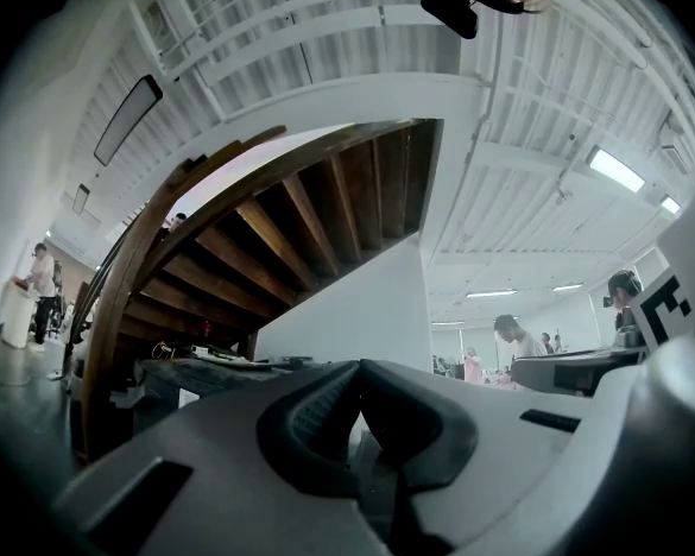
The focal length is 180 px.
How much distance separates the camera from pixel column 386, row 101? 0.78 meters
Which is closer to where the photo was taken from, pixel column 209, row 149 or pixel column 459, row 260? Pixel column 209, row 149
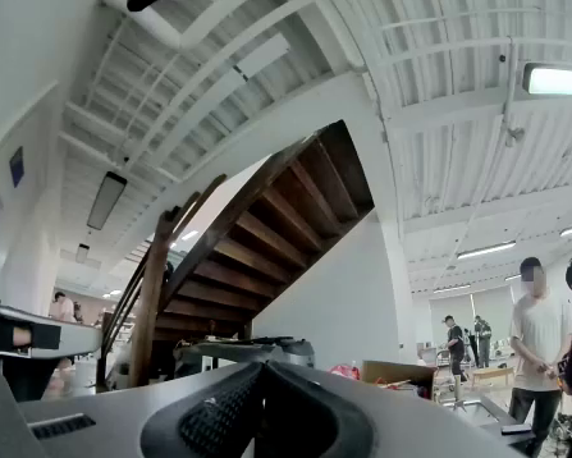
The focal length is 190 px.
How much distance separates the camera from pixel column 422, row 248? 3.45 meters
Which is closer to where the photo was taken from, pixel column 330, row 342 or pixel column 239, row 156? Pixel column 239, row 156
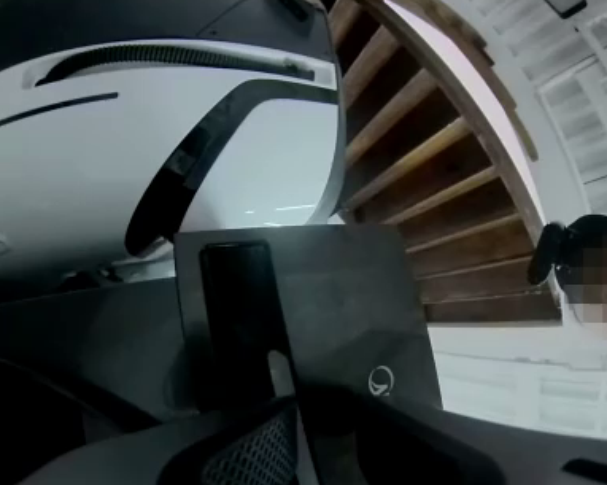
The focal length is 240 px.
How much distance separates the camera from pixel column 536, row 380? 1.14 meters
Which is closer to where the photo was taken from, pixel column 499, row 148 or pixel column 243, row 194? Pixel column 243, row 194
